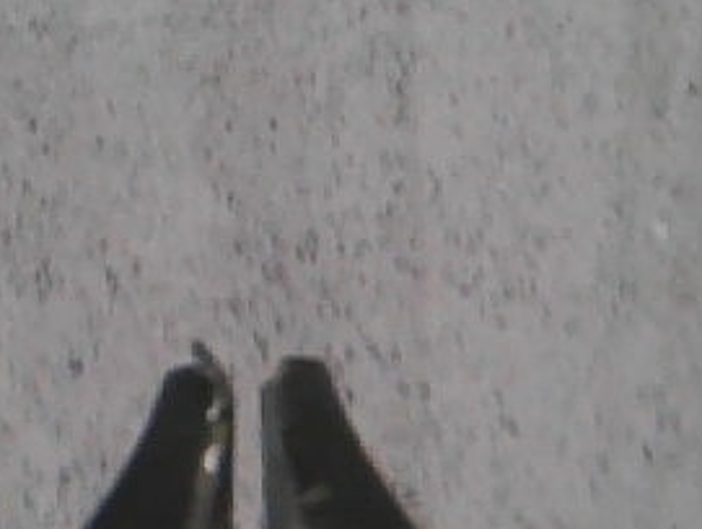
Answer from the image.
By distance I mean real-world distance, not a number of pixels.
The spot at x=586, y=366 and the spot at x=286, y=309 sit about 6 cm from each other.
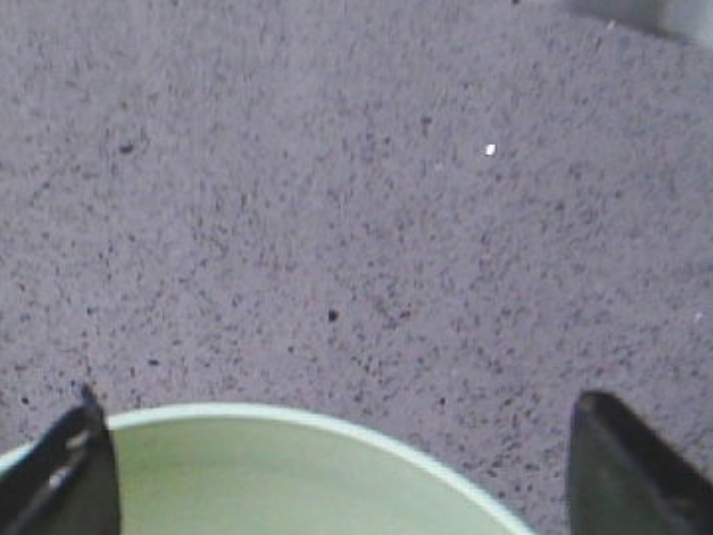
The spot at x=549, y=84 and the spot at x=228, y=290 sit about 19 cm from each other.
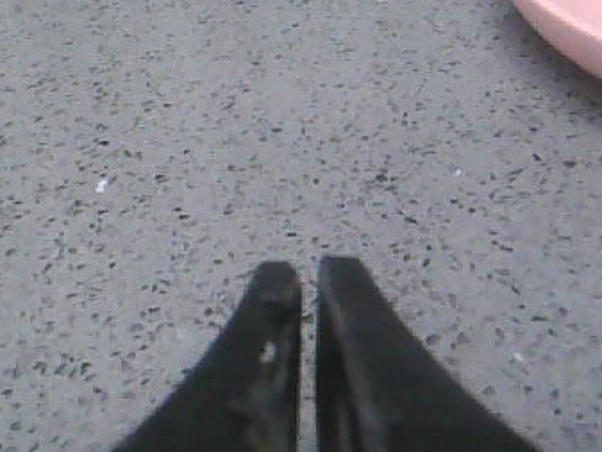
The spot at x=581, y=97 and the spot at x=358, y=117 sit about 6 cm from each other.
